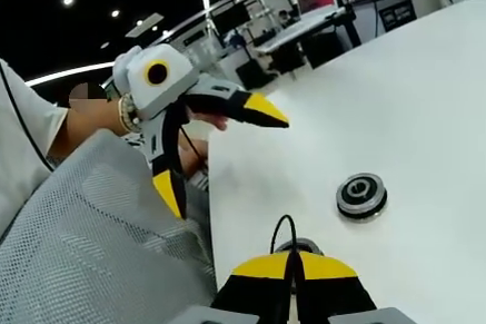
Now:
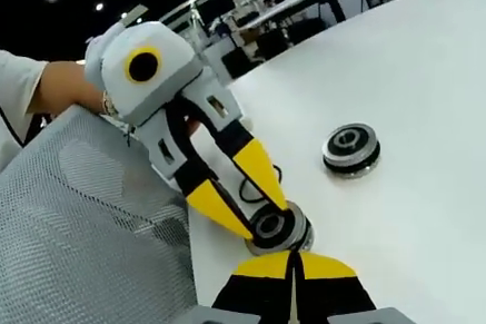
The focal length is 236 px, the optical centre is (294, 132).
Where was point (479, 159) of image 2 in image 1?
[474, 211]
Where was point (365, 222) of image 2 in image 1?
[370, 262]
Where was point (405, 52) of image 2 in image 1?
[417, 90]
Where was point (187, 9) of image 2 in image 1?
[202, 18]
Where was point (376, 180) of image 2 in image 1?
[385, 221]
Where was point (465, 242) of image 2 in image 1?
[451, 284]
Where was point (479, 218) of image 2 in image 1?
[466, 265]
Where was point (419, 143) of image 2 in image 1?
[423, 191]
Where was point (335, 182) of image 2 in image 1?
[348, 225]
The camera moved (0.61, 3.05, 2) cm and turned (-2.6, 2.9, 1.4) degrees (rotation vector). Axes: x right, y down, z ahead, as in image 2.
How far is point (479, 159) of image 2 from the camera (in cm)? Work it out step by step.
Match in image 1: (474, 211)
Lens distortion: too large to triangulate
Depth: about 11.8 cm
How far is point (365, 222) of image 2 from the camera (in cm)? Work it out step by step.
Match in image 1: (370, 262)
Lens distortion: too large to triangulate
Depth: about 13.0 cm
